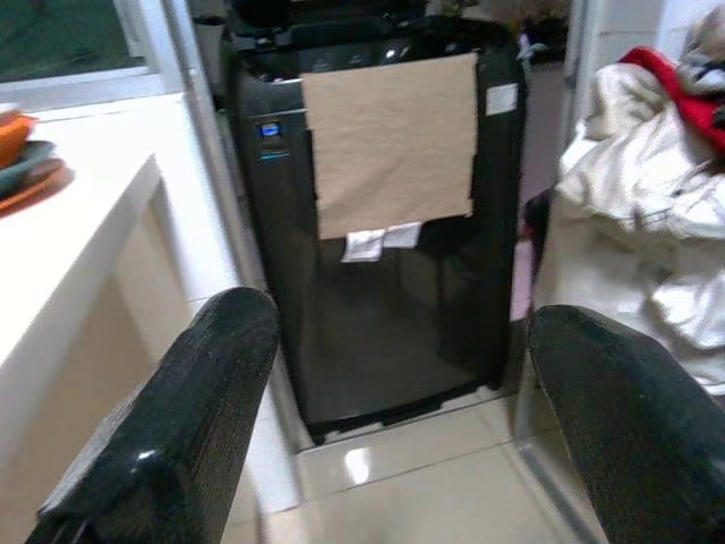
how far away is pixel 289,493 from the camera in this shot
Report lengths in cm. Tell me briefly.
Pixel 289,493 lies at roughly 100.6 cm from the camera.
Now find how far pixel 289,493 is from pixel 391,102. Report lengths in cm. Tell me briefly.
Taking depth into account, pixel 391,102 and pixel 289,493 are 83.3 cm apart.
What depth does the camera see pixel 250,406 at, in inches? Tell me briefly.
Pixel 250,406 appears at a camera distance of 3.1 in.
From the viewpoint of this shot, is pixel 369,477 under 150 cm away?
yes
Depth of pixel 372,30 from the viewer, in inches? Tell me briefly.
The z-distance from the camera to pixel 372,30 is 31.7 in.
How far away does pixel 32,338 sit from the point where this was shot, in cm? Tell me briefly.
Pixel 32,338 appears at a camera distance of 27.1 cm.
